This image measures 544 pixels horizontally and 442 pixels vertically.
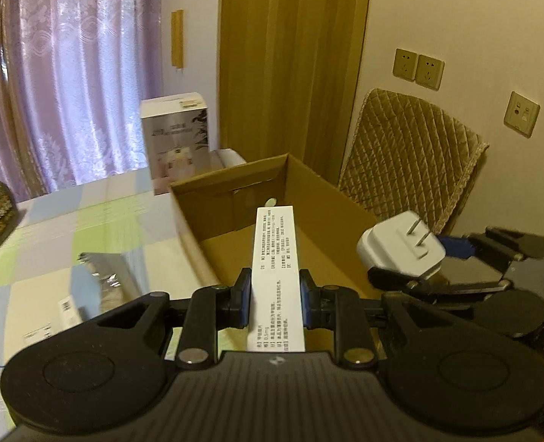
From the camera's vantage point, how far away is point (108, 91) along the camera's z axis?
1.12 metres

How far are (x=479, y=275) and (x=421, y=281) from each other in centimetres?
72.9

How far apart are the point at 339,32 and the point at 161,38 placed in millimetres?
901

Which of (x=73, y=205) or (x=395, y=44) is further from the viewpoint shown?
(x=395, y=44)

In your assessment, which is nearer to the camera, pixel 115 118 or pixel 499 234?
pixel 499 234

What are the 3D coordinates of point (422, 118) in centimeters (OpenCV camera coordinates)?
(41.3, -27.6, 65.8)

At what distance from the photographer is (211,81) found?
673mm

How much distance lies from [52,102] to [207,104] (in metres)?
0.99

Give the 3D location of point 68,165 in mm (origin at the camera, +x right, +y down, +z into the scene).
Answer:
(-1130, -288, 1250)

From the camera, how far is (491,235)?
185mm

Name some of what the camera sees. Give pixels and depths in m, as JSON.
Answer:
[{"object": "open cardboard box", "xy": [312, 238], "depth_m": 0.498}, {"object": "medicine box", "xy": [276, 268], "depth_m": 0.134}]

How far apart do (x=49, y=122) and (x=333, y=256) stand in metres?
1.46

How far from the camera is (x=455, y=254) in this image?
20.3 cm

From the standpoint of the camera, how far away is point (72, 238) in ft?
1.49

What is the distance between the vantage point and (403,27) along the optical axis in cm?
62.6

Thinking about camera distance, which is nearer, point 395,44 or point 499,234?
point 499,234

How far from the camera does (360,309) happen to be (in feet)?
0.28

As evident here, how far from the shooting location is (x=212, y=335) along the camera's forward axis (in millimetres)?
72
